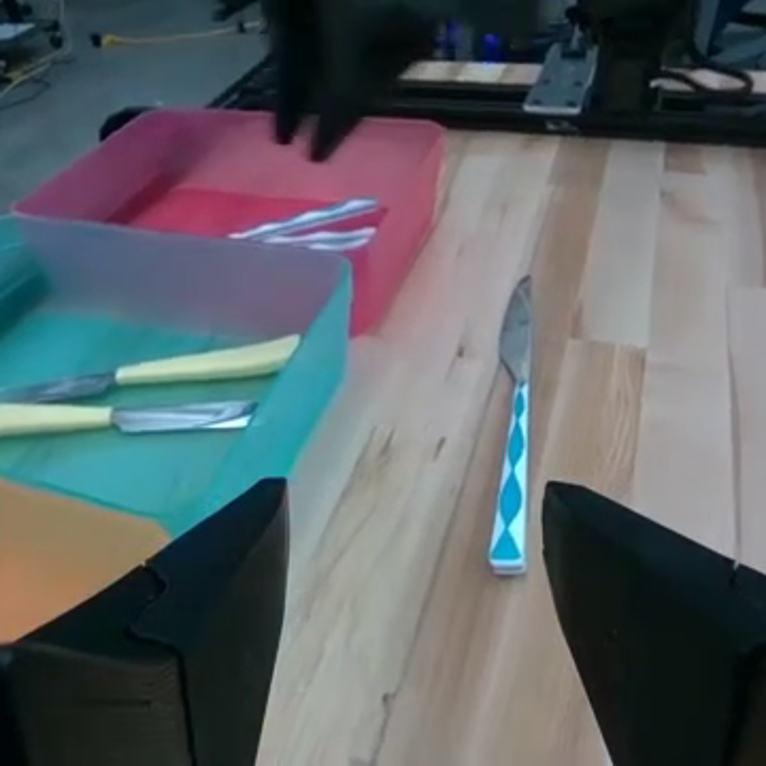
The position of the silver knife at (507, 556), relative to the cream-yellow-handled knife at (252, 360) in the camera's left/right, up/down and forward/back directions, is 12.0 cm to the right, 8.5 cm down and 10.2 cm back.
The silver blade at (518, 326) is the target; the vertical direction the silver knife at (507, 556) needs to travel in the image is up.
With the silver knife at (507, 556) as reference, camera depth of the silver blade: farther.
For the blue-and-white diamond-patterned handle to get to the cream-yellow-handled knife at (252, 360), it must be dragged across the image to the left.
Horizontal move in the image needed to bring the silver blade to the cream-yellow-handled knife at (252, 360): left.
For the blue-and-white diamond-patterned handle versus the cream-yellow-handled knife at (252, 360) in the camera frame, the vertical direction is down.
